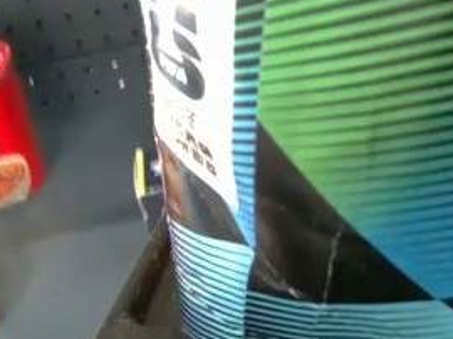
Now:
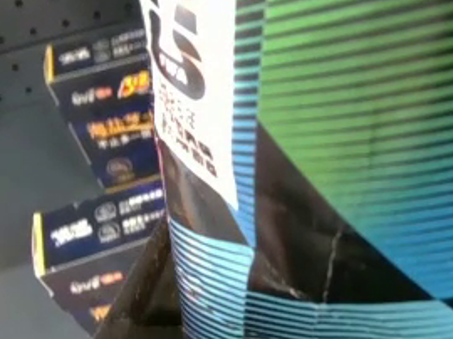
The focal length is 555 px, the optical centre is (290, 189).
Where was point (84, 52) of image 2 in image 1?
hidden
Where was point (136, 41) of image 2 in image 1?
hidden
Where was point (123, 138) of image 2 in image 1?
hidden
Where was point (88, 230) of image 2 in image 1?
hidden
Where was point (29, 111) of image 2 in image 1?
[122, 104]
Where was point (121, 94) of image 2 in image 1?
hidden
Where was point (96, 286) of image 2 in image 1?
hidden
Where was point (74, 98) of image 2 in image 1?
hidden
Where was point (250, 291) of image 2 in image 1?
on the gripper
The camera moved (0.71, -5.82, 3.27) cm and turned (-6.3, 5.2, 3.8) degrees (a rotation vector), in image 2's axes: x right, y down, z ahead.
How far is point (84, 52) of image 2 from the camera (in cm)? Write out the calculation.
Same point in image 1: hidden, so can't triangulate
Estimated depth ≈ 33.9 cm
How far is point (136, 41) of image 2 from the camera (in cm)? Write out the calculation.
Same point in image 1: hidden, so can't triangulate
Estimated depth ≈ 34.3 cm
